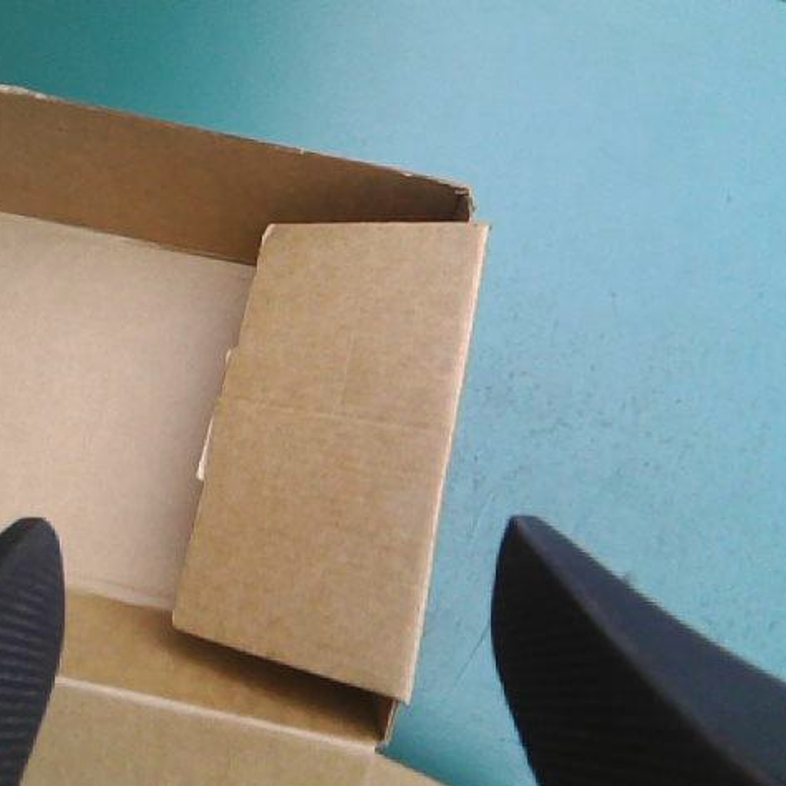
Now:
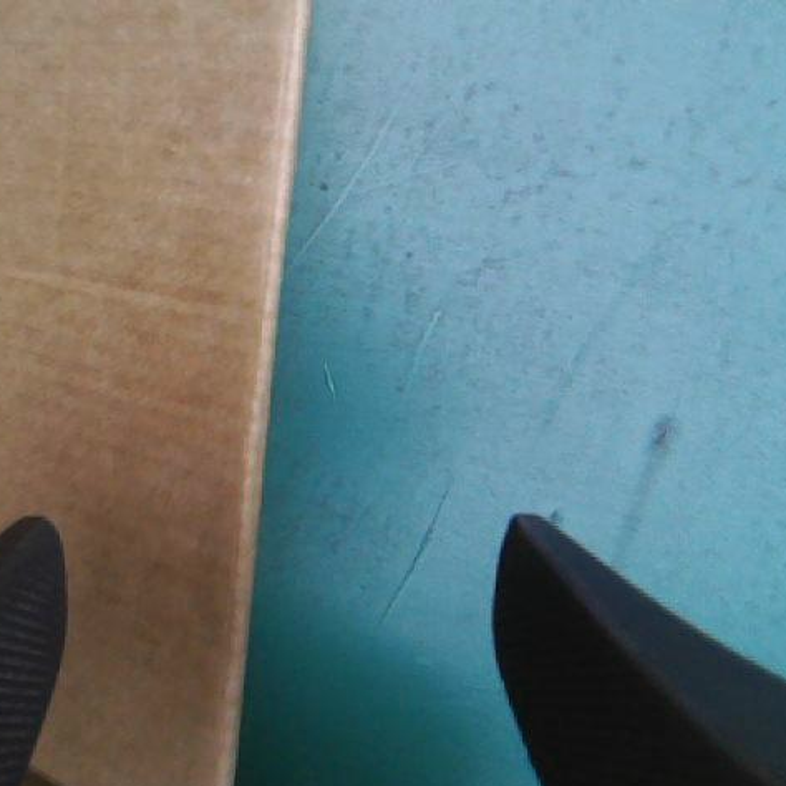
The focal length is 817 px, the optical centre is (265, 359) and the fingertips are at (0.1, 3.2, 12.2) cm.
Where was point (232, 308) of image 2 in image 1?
[434, 430]
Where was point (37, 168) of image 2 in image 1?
[332, 368]
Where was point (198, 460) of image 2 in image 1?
[412, 496]
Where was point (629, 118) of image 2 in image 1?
[600, 399]
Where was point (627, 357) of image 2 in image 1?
[603, 533]
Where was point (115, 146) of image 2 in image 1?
[377, 361]
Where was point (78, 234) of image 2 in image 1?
[353, 397]
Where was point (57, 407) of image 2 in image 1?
[332, 476]
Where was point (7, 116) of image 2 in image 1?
[317, 346]
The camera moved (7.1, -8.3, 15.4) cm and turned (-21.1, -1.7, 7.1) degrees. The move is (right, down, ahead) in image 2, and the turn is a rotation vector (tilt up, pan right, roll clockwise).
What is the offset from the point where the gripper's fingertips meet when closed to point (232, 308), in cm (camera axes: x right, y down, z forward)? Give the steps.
Same point in image 1: (434, 430)
Lens distortion: small
With the camera's turn undone = (434, 430) rotated by (21.1, 1.7, -7.1) degrees = (456, 98)
Parallax in x = 456 - 232 = 224 px
Pixels from centre = 456 - 265 = 191 px
Depth = (focal length * move right - pixels from centre * move ahead) / parallax = (817 * 7.1 - 191 * 15.4) / 224 = (5800.7 - 2941.4) / 224 = 2859.3 / 224 = 12.8 cm
Right of the camera = (x - centre x) * depth / focal length = (232 - 265) * 12.8 / 817 = -0.5 cm
Down from the camera = (y - centre y) * depth / focal length = (308 - 359) * 12.8 / 817 = -0.8 cm
From the fingertips = (right, down, depth) - fingertips = (-0.5, -0.8, 12.8) - (0.1, 3.2, 12.2) = (-0.6, -4.0, 0.6) cm
Between the fingers? no
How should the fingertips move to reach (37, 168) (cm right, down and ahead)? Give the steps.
Same point in image 1: (332, 368)
Lens distortion: small
With the camera's turn undone = (332, 368) rotated by (21.1, 1.7, -7.1) degrees = (343, 43)
Parallax in x = 343 - 37 = 306 px
Pixels from centre = 343 - 265 = 78 px
Depth = (focal length * move right - pixels from centre * move ahead) / parallax = (817 * 7.1 - 78 * 15.4) / 306 = (5800.7 - 1201.2) / 306 = 4599.5 / 306 = 15.0 cm
Right of the camera = (x - centre x) * depth / focal length = (37 - 265) * 15.0 / 817 = -4.2 cm
Down from the camera = (y - centre y) * depth / focal length = (168 - 359) * 15.0 / 817 = -3.5 cm
From the fingertips = (right, down, depth) - fingertips = (-4.2, -3.5, 15.0) - (0.1, 3.2, 12.2) = (-4.3, -6.7, 2.8) cm
Between the fingers? no
